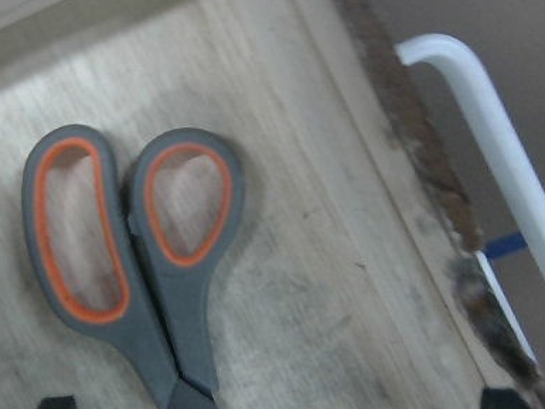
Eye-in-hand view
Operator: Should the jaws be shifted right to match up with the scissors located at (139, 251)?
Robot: No
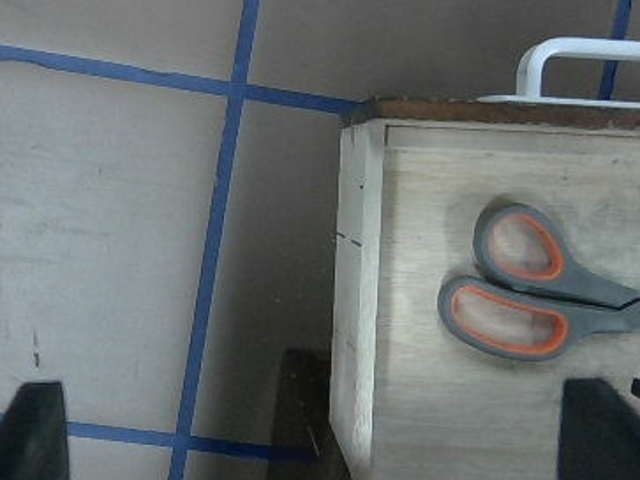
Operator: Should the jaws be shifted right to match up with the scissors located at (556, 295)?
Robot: Yes
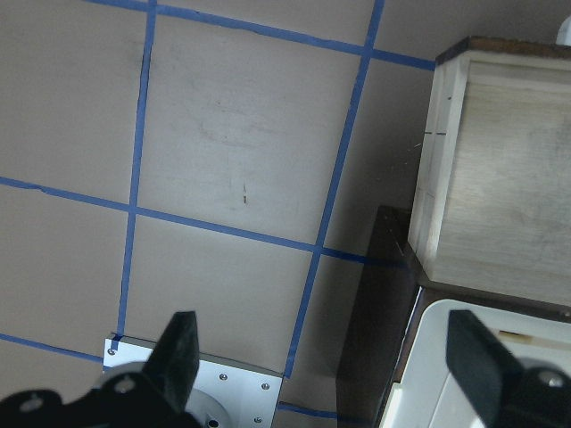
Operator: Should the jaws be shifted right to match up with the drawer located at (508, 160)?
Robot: Yes
